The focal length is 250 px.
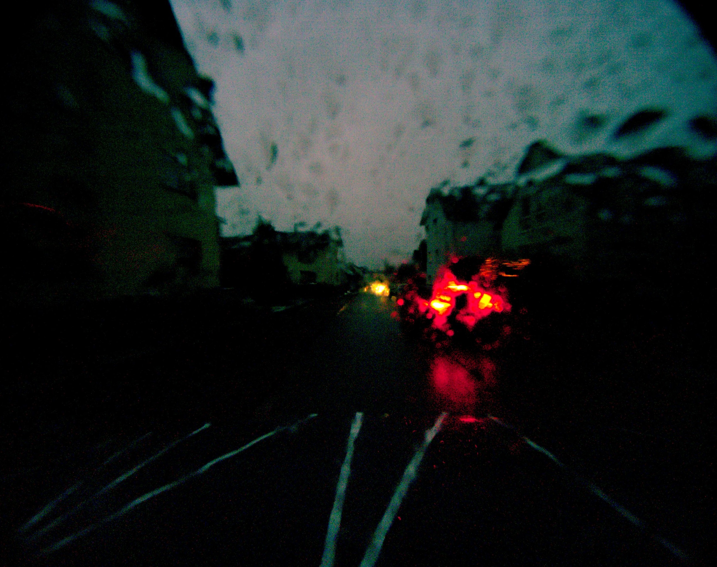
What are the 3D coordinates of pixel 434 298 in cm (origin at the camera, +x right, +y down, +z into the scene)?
(206, 35, 695)

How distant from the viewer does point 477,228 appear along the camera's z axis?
19864mm

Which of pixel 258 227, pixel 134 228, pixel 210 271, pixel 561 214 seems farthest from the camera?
pixel 258 227

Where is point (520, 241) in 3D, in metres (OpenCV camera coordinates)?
(10.53, -2.93, 16.49)

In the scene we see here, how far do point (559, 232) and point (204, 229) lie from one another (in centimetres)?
1698

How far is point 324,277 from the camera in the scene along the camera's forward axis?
30.9m

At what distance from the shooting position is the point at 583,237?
1143 centimetres

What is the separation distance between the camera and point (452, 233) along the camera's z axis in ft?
66.0

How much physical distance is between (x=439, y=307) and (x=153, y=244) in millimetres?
8689

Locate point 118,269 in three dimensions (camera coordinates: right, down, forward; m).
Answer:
(-6.17, -0.42, 6.43)

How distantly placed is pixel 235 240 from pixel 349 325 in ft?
111

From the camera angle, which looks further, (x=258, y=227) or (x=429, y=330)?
(x=258, y=227)

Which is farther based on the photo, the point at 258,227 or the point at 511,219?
the point at 511,219

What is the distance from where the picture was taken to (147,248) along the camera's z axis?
293 inches

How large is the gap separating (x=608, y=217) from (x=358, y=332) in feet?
40.1

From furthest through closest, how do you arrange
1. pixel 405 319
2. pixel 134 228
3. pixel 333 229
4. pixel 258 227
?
pixel 333 229 > pixel 258 227 > pixel 405 319 > pixel 134 228

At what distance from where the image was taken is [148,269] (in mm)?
7455

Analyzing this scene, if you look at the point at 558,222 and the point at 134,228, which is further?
the point at 558,222

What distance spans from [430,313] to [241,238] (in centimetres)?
3535

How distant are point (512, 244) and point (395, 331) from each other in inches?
544

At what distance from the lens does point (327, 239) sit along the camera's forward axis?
3119 cm

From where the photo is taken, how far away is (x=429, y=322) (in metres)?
6.93

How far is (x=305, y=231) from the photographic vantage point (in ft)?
120
